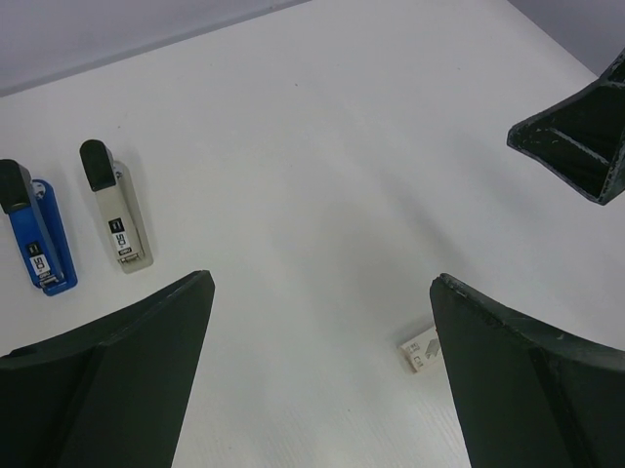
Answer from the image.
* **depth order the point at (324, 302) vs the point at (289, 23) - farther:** the point at (289, 23)
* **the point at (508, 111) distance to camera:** 55.9 centimeters
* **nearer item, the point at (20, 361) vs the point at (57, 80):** the point at (20, 361)
